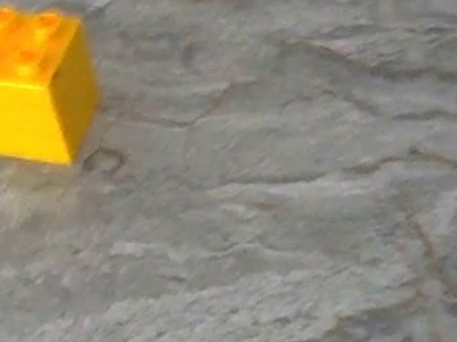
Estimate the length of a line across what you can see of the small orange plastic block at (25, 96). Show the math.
True size ≈ 4.9 cm
Edges: (21, 159), (32, 12)
Size in pixels = √((32 − 21)² + (159 − 12)²) = 147 px
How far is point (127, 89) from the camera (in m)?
0.282
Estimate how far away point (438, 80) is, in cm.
27.5
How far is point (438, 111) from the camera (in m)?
0.266
